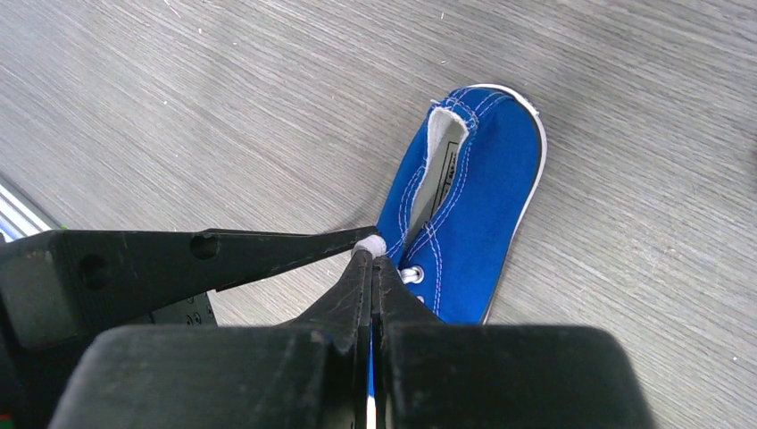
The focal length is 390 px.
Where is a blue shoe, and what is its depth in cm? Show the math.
Pixel: (473, 206)
Opposite edges: (396, 173), (520, 221)
Apparent size = sqrt((520 - 396)^2 + (221 - 173)^2) = 133 px
Physical size: about 6.8 cm
Depth = focal length * physical size / apparent size = 390 * 6.8 / 133 = 19.9 cm
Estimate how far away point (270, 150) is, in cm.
29.2
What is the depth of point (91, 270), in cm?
8.7
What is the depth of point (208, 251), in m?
0.118
